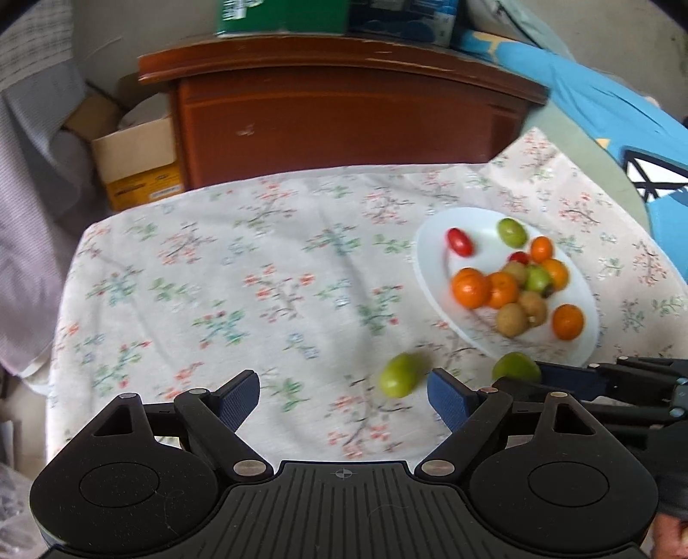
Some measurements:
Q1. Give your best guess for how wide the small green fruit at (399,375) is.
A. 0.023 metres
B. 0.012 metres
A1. A.

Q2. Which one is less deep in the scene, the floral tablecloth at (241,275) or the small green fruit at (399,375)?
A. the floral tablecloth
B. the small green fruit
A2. B.

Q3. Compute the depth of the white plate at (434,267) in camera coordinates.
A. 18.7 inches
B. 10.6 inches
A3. B.

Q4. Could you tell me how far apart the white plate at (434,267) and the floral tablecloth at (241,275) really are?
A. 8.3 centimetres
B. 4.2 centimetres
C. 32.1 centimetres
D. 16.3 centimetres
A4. D.

